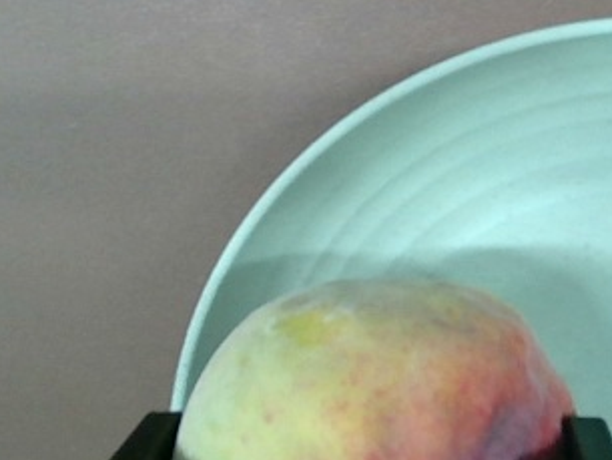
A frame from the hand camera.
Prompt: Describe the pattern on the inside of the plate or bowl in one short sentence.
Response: It has faint, curved concentric ridges that follow its rim.

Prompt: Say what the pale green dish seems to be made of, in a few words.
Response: Plastic or a similar molded material

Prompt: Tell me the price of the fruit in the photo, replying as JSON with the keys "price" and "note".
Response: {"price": null, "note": "The price can't be told from the photo."}

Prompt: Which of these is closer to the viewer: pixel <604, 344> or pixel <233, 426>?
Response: pixel <233, 426>

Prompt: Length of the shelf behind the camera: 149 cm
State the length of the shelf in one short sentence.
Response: The shelf is 149 cm long.

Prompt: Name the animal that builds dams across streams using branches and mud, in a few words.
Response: The beaver

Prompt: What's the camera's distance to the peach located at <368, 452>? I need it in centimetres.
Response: 12.3 cm

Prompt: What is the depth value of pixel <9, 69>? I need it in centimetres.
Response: 23.0 cm

